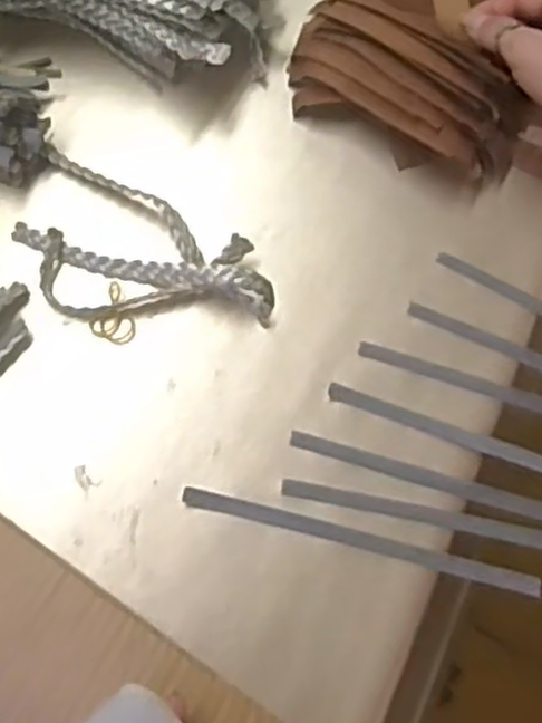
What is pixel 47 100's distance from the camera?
49.6cm

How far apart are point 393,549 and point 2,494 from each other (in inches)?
7.80

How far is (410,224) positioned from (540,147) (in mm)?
95

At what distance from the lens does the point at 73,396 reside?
1.467 ft

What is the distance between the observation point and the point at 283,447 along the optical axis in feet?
1.457

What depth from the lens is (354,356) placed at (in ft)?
1.516

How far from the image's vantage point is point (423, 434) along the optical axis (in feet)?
1.482

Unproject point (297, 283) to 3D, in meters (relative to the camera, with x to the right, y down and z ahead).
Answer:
(0.013, -0.046, 0.472)

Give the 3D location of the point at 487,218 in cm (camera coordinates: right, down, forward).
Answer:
(12.3, -8.6, 49.0)

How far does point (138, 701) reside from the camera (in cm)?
35.2

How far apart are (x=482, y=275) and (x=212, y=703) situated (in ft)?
0.850

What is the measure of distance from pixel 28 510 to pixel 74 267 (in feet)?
0.444

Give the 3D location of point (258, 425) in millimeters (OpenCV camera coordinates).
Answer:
(-9, 31, 447)

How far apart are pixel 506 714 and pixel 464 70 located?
33.34 inches

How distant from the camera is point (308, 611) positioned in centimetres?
42.7

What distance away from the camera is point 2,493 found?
43.0 centimetres

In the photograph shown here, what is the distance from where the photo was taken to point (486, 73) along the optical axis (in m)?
0.485
